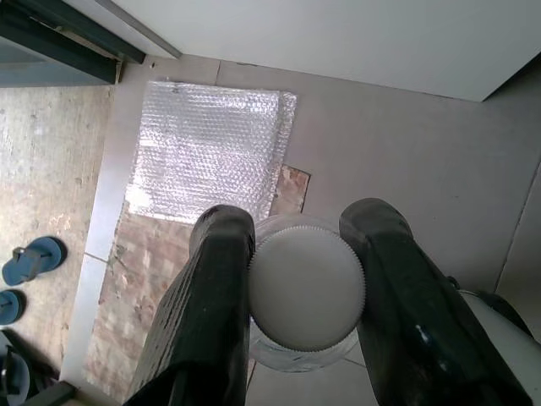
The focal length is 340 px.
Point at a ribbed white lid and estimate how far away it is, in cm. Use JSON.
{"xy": [306, 288], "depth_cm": 7.6}
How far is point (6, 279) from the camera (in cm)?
93.0
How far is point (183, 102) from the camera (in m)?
0.699
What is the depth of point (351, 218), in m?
0.088
